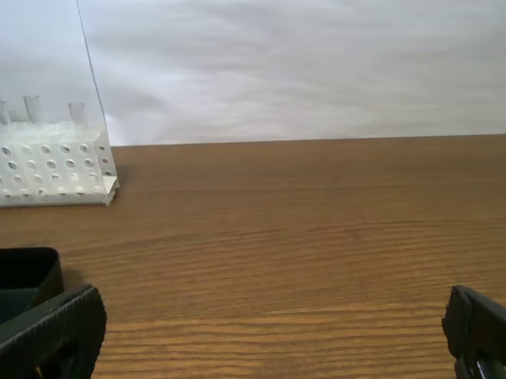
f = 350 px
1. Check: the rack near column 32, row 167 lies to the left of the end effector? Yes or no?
Yes.
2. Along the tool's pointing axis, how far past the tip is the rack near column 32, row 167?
About 28.6 centimeters.
